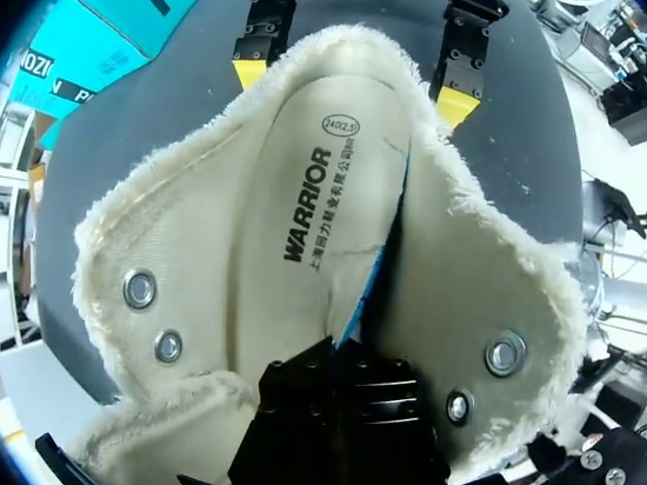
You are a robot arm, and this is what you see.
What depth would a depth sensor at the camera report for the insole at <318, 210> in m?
0.105 m
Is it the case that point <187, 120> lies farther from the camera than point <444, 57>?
yes
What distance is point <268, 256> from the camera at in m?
0.103 m
